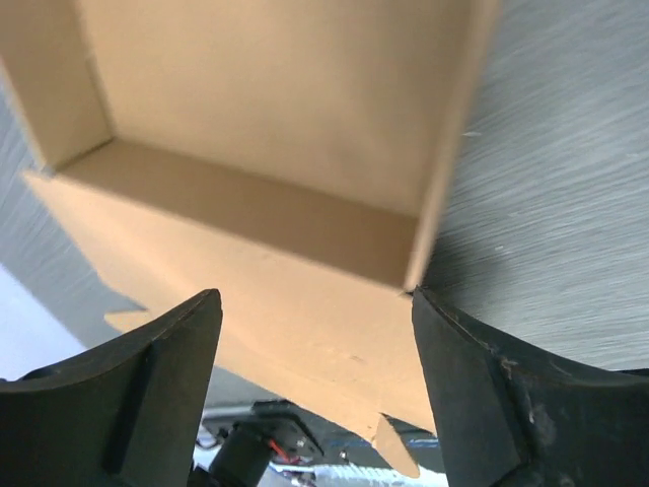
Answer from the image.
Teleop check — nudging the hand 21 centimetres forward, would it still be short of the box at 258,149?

nope

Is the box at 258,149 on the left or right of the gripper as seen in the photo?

left

